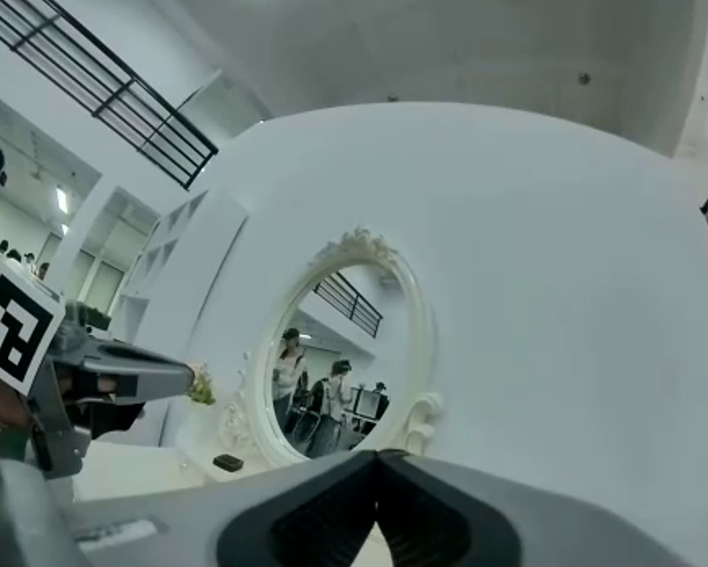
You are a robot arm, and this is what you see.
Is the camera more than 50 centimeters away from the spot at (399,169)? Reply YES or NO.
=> YES
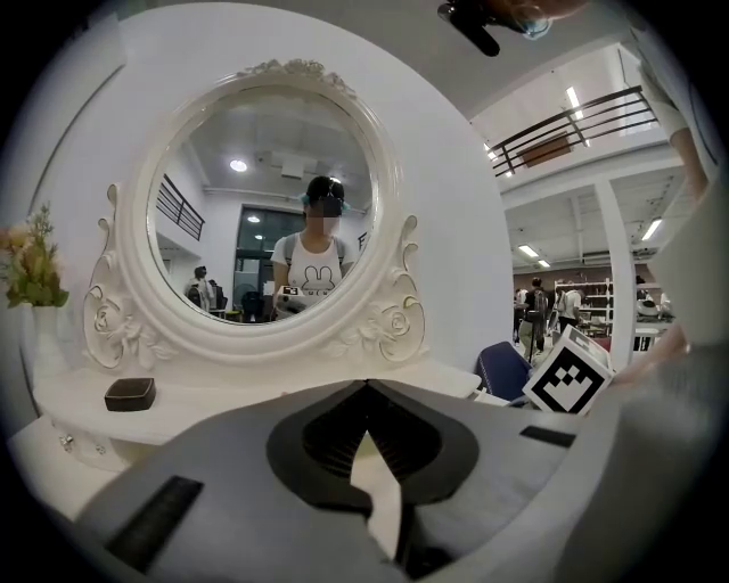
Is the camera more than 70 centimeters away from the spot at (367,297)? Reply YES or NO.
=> NO
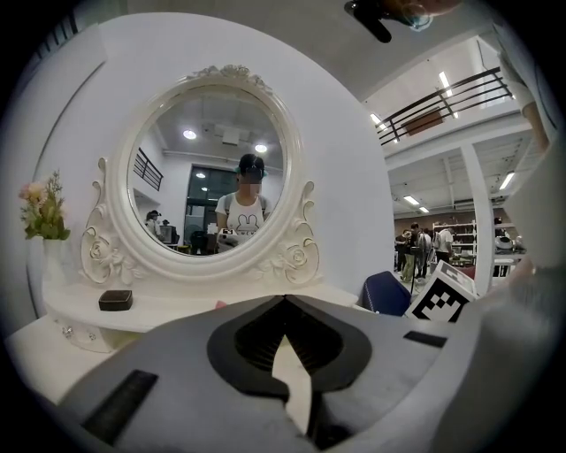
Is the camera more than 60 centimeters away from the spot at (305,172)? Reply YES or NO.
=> NO
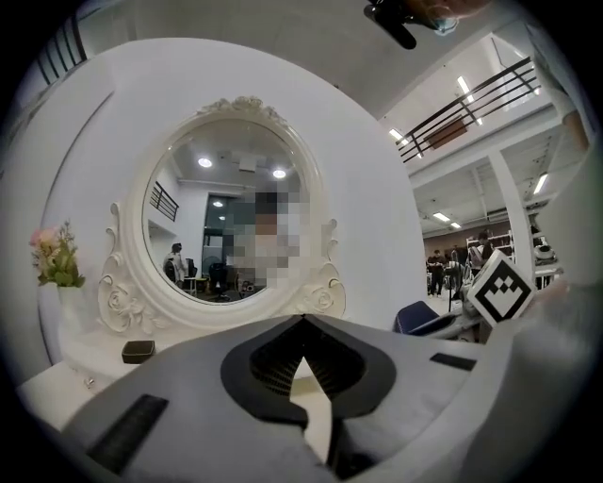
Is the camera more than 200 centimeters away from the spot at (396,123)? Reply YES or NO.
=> YES
